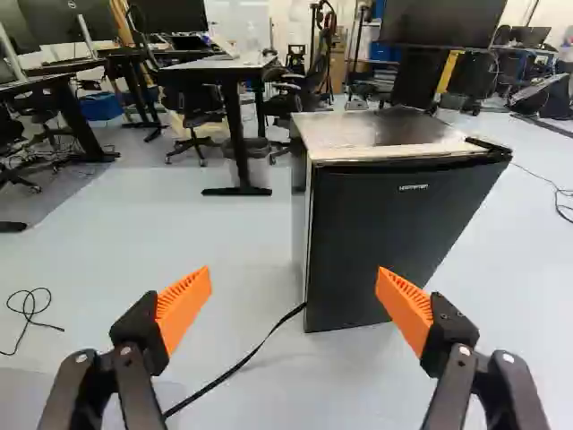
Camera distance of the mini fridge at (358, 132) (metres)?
0.587 m
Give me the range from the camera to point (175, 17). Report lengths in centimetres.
150.3 cm
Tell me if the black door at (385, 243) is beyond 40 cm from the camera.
yep
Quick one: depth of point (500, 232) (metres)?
1.424 m
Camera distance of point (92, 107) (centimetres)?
315.4 cm
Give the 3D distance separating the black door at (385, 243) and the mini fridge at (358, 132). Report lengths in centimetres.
32.0 cm
